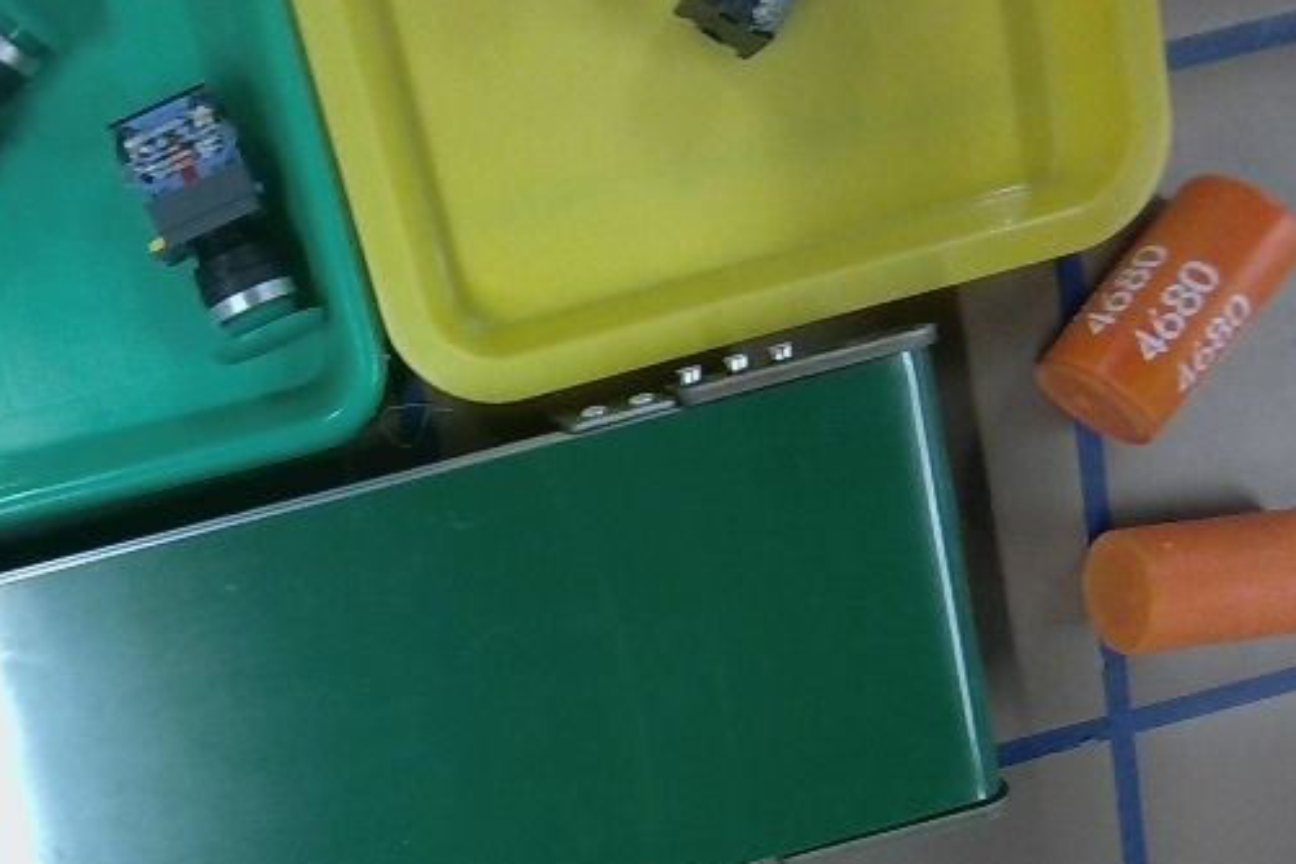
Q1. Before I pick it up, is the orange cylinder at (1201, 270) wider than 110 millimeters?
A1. No

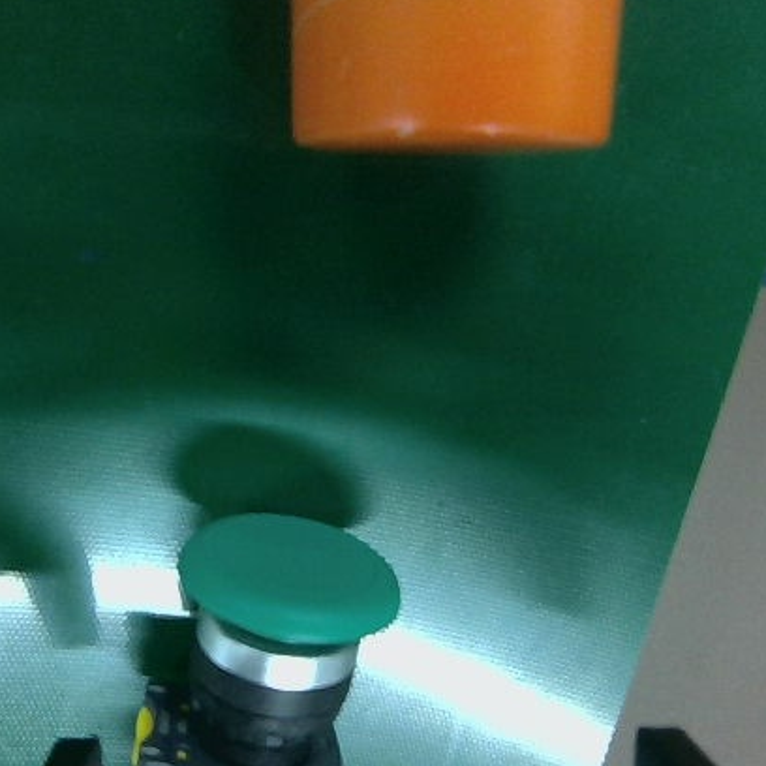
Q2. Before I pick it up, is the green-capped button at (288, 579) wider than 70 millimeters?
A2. No

